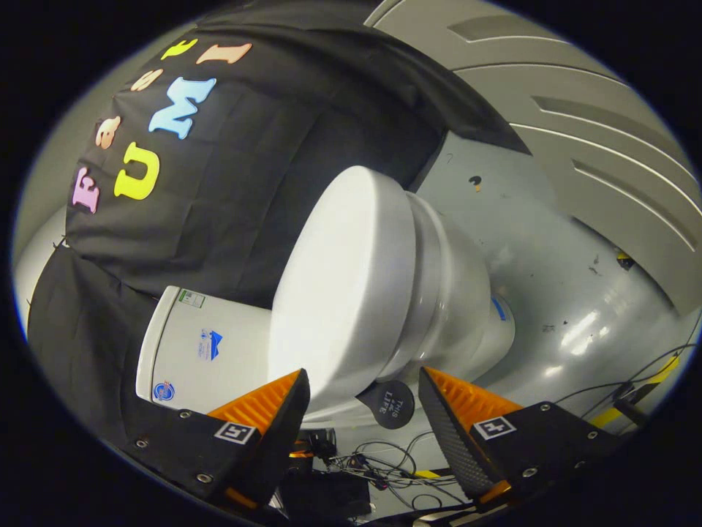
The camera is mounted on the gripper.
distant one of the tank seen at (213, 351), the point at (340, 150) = the point at (340, 150)
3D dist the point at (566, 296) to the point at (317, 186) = 97.1cm
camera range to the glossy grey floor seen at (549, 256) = 35.5cm
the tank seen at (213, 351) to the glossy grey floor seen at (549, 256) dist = 71.9cm
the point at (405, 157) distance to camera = 97.4cm
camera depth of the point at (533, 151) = 21.1cm
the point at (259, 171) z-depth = 89.6cm
